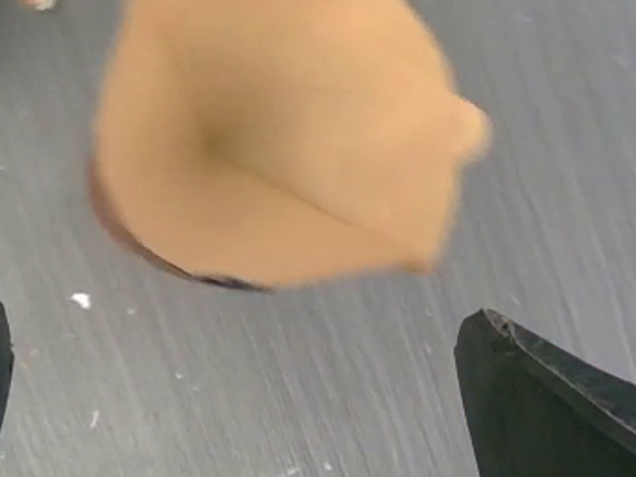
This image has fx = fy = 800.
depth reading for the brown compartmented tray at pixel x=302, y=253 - No brown compartmented tray visible.
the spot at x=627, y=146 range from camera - 52.5 cm.
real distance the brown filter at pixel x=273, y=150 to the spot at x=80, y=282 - 21.1 cm.
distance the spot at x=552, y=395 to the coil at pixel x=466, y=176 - Not in frame.
